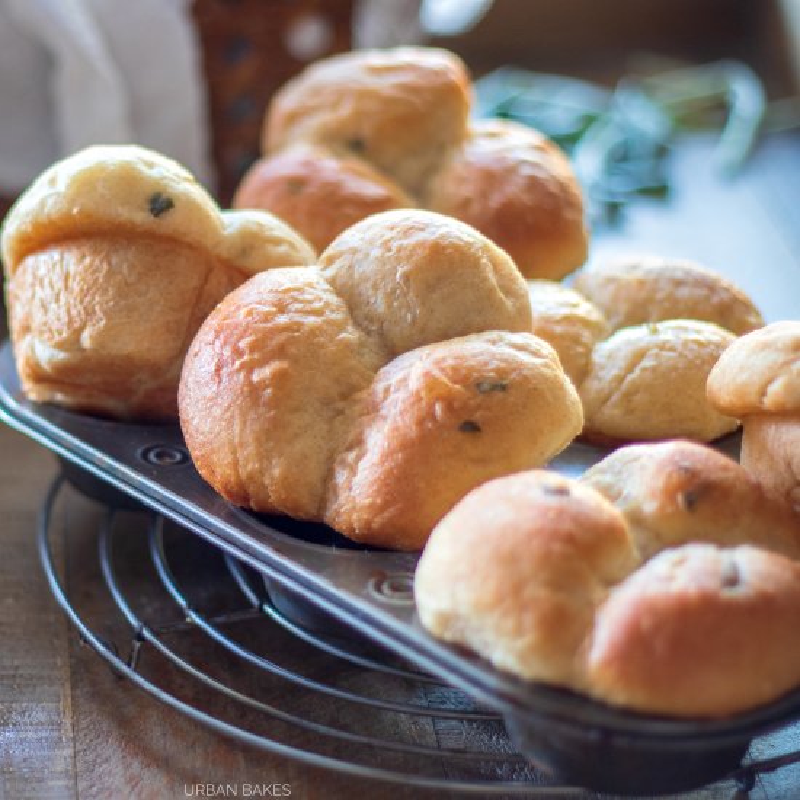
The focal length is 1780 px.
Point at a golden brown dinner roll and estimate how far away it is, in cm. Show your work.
Pixel: (376, 383)
Edge pixels: (184, 426), (544, 342)
Span in pixels = sqrt((544 - 184)**2 + (426 - 342)**2) = 370 px
True span ~ 7.8 cm
Distance from the camera = focal length * true span / span in pixels = 1780 * 7.8 / 370 = 37.5 cm
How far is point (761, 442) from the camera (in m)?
0.370
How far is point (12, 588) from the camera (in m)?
0.430
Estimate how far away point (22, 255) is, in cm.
43.0
